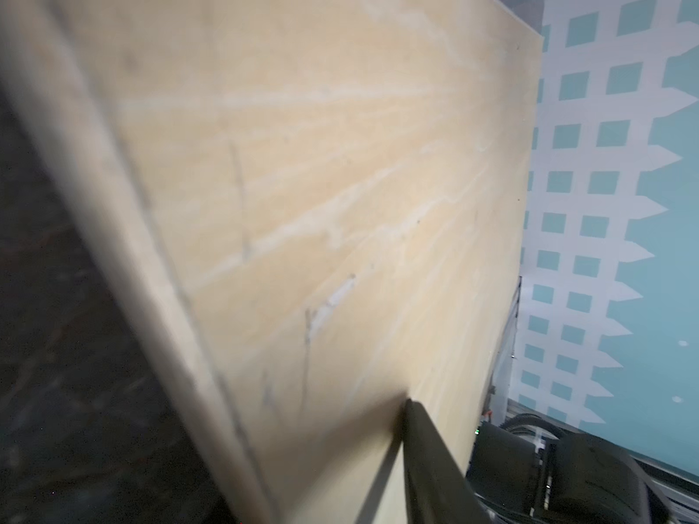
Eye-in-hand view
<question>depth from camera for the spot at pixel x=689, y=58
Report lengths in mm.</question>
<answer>323</answer>
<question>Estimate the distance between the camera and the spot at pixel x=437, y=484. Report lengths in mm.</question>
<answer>63</answer>
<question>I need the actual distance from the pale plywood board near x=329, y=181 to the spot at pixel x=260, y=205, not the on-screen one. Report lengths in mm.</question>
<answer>13</answer>
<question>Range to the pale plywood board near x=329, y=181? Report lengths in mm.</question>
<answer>50</answer>
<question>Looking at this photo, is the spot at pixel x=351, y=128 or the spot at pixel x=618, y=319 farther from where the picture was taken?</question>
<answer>spot at pixel x=618, y=319</answer>
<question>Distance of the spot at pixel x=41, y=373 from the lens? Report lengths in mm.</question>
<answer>47</answer>
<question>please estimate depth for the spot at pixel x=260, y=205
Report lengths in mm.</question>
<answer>43</answer>
